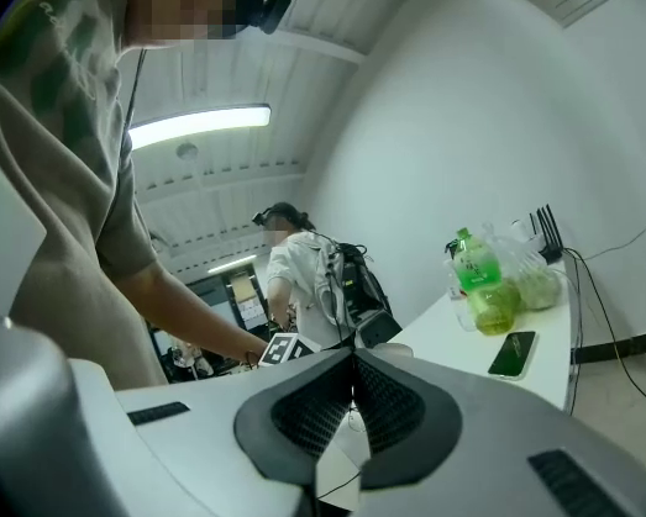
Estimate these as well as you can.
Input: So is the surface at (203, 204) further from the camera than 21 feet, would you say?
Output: nope
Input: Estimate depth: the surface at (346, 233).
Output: 7.1 feet
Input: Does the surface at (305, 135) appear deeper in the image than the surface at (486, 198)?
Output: yep
